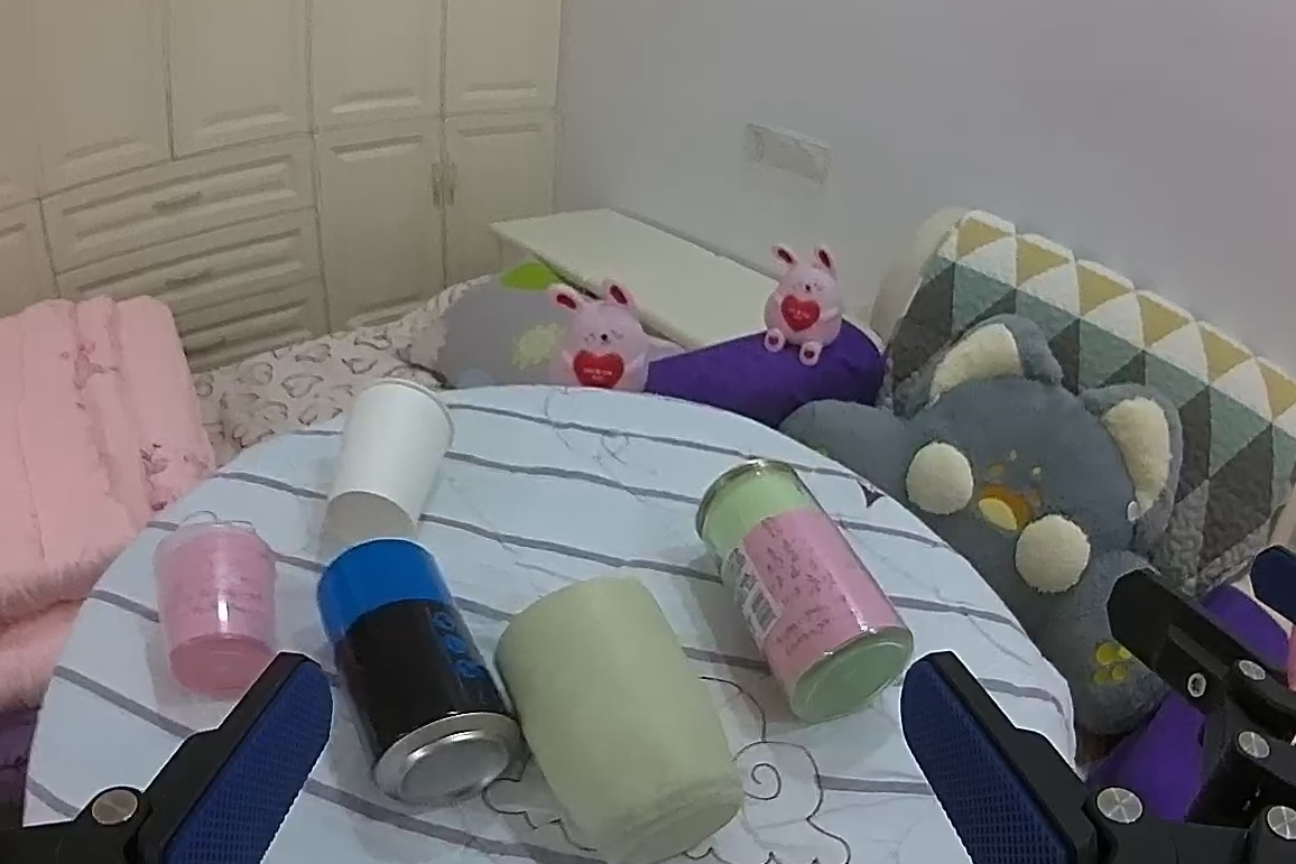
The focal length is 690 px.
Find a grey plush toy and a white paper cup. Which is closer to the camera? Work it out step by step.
Grey plush toy: pixel (1053, 488), depth ≈ 71.4 cm
White paper cup: pixel (399, 427), depth ≈ 39.4 cm
Comparison: 39.4 < 71.4
Answer: white paper cup
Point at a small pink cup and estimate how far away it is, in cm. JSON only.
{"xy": [212, 569], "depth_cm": 28.8}
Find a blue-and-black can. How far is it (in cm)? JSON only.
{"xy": [443, 731], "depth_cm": 24.1}
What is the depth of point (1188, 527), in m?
0.662
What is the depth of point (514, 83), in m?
1.893
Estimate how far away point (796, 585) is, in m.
0.310
